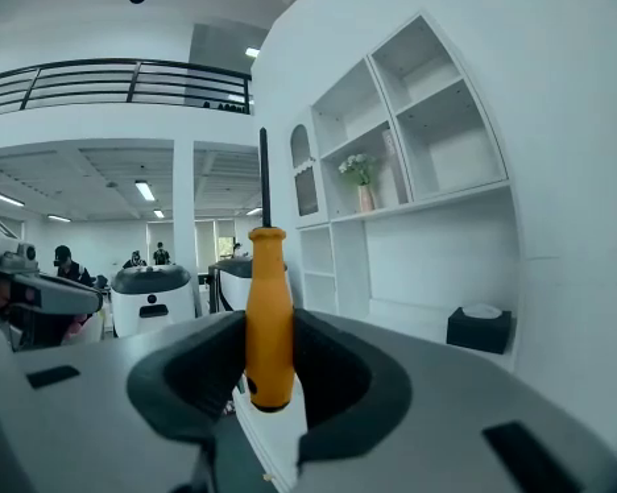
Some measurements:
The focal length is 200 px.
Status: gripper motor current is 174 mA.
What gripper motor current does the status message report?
The reported gripper motor current is 174 mA.

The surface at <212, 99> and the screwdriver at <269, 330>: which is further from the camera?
surface at <212, 99>

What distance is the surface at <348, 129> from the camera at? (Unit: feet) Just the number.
3.4

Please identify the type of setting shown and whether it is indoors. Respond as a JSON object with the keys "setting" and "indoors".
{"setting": "large white-walled workspace with an upper level", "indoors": true}

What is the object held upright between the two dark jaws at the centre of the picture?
A screwdriver with an orange handle

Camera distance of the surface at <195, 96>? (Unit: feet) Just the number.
5.6

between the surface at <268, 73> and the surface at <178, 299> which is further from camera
surface at <268, 73>

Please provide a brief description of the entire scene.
A dark gripper holds an orange-handled screwdriver upright in the foreground of a large, white-walled indoor workspace. On the right, a white wall shelf holds a vase of pale flowers and a dark tissue box. On the left, several people and white and black machines are visible beneath an upper level with a black railing.

